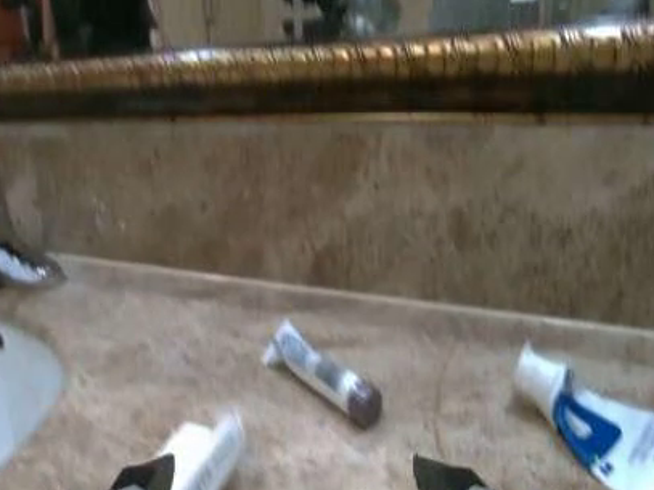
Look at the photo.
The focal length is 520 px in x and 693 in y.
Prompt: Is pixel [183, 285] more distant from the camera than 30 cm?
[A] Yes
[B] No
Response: A

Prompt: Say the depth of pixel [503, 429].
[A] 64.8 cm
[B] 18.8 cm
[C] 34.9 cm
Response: C

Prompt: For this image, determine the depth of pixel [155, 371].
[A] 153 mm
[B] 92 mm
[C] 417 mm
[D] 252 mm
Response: C

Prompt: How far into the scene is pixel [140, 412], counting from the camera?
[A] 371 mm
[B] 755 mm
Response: A

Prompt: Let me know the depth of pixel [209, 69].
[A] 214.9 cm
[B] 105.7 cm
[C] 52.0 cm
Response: C

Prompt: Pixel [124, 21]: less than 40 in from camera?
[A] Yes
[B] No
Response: B

